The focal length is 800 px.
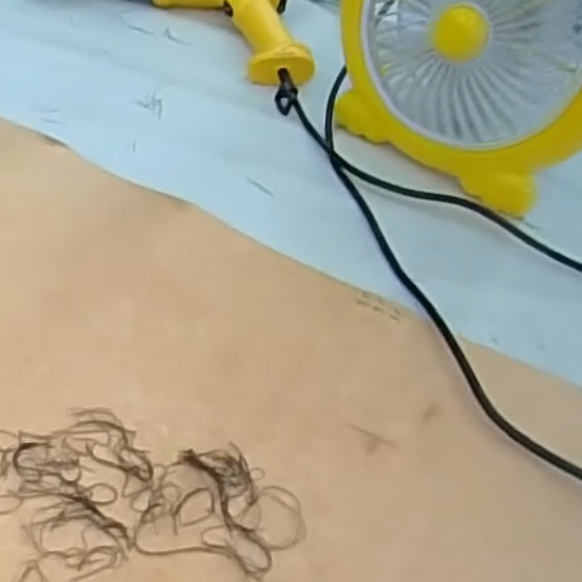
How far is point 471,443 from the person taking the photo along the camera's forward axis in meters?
0.494

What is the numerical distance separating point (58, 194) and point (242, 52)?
296mm

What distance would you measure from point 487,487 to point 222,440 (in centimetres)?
15.1

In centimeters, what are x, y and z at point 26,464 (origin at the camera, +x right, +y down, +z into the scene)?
(-14.6, 9.6, 43.1)

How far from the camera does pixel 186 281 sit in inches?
22.01

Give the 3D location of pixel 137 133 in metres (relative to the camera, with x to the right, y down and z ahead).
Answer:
(-0.134, -0.137, 0.680)

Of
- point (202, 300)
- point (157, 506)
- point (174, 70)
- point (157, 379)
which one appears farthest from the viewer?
point (174, 70)

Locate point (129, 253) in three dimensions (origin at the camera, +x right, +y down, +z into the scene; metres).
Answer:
(-0.116, -0.027, 0.565)

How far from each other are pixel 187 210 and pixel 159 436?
208 millimetres

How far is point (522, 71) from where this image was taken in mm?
621

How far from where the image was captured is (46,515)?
41.4 cm

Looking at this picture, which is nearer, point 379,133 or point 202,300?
point 202,300

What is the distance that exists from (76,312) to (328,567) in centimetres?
22.8

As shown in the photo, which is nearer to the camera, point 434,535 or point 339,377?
point 434,535

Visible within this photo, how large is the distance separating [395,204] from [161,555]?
34.6cm

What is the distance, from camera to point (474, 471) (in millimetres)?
478

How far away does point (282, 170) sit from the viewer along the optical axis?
0.674 metres

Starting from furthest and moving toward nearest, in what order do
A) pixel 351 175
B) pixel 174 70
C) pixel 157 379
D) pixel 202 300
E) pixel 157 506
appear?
1. pixel 174 70
2. pixel 351 175
3. pixel 202 300
4. pixel 157 379
5. pixel 157 506

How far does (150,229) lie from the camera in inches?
23.08

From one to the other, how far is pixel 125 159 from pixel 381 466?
32.8 cm

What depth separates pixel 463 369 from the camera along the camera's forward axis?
1.774 feet

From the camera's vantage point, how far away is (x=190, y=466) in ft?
1.481

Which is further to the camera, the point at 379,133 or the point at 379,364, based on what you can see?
the point at 379,133
